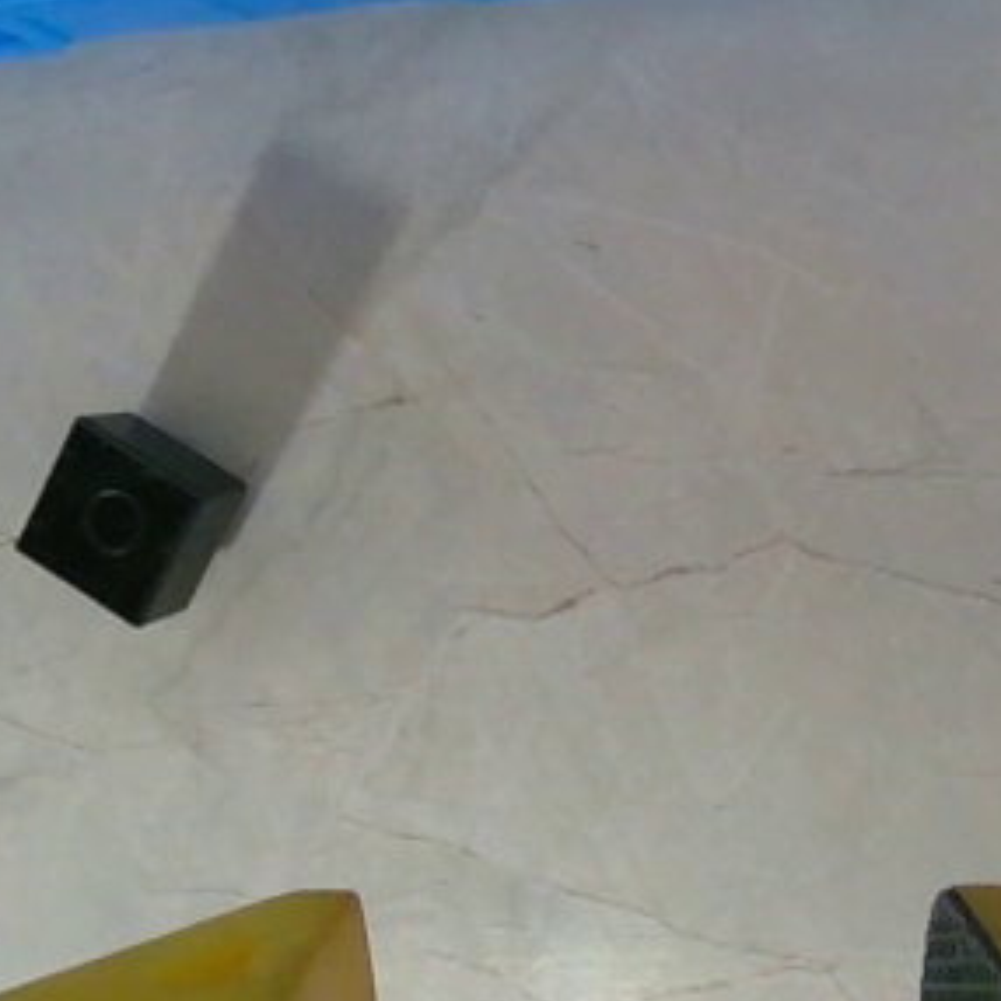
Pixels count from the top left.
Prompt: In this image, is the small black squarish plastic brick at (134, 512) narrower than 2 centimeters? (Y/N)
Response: N

